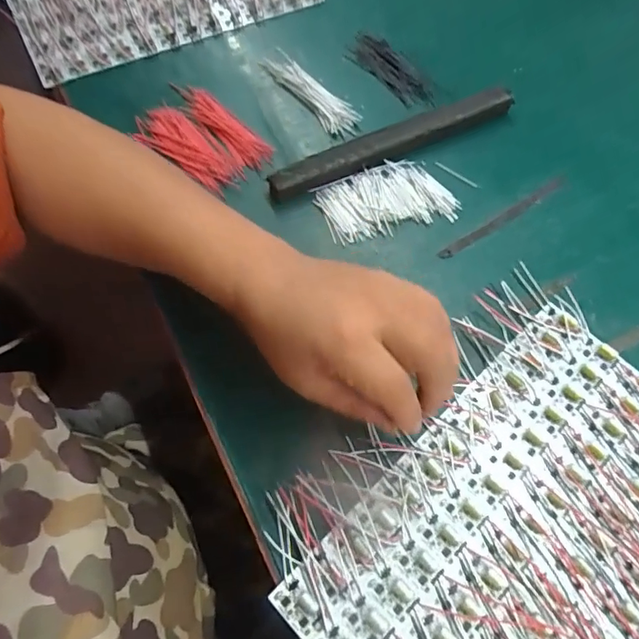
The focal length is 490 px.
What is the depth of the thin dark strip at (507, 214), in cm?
40.8
